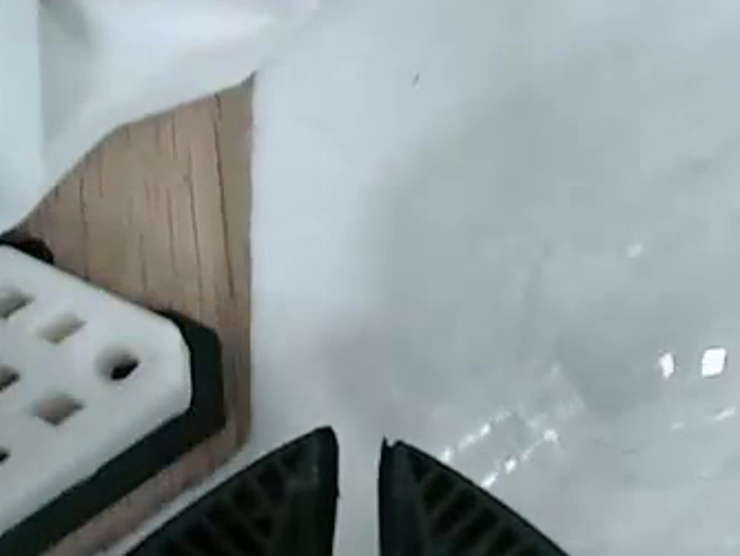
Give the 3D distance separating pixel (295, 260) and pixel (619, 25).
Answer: 76 mm
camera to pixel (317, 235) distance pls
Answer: 171 mm
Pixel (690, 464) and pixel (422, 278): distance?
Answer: 56 mm
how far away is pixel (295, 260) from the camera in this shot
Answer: 170 mm
